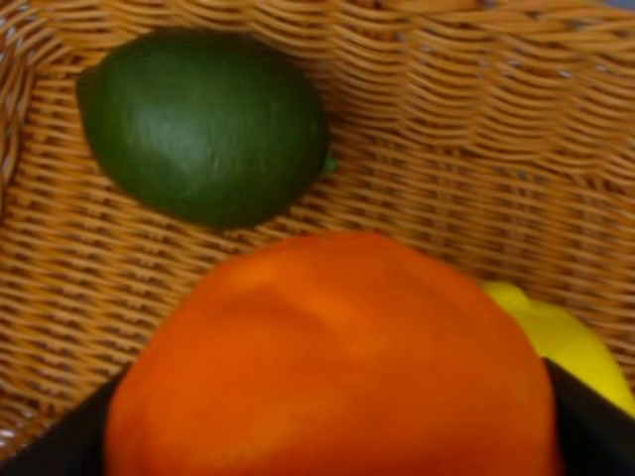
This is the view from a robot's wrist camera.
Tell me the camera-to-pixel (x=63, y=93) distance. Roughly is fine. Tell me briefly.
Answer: From where the picture was taken, pixel (x=63, y=93) is about 0.23 m away.
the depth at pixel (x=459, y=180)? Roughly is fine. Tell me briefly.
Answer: From the viewpoint of this photo, pixel (x=459, y=180) is 0.23 m away.
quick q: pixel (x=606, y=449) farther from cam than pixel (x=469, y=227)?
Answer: No.
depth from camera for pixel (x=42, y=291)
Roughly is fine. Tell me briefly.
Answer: The z-distance from the camera to pixel (x=42, y=291) is 0.23 m.
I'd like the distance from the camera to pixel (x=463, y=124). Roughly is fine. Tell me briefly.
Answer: Measured from the camera, pixel (x=463, y=124) is 0.22 m away.
